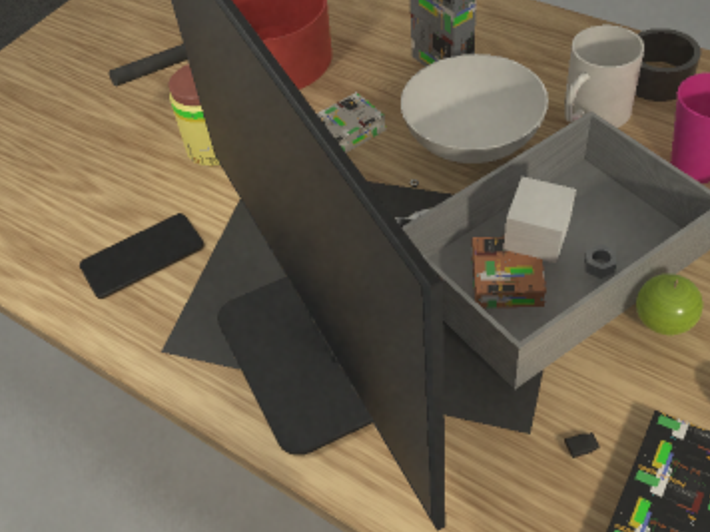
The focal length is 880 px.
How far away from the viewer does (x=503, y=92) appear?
1186 mm

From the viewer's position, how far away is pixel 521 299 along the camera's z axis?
38.32 inches

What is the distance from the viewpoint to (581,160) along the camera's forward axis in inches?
44.10

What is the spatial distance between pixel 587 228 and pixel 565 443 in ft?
0.943

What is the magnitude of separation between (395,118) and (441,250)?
9.74 inches

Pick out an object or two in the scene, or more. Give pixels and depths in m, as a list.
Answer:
- bowl (473,106): 1.199 m
- block (539,220): 0.948 m

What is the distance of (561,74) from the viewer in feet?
4.056

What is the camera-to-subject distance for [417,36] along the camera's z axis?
1.248 meters

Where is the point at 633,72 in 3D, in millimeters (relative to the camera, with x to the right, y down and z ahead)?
(341, -237, 1097)

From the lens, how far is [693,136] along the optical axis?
1.027 metres

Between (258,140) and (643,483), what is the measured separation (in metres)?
0.474

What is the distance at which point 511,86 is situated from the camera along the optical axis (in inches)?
46.40

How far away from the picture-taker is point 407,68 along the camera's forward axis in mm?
1274

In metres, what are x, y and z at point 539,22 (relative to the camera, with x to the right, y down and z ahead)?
(0.271, -0.358, 1.315)
